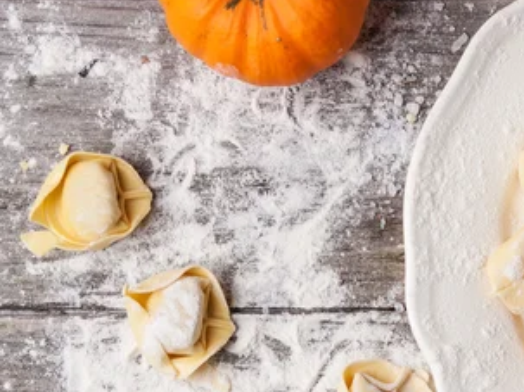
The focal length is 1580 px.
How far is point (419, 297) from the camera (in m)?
0.659
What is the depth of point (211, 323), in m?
0.677
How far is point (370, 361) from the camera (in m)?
0.677
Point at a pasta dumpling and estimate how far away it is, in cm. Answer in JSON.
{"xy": [87, 204], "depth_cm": 66.6}
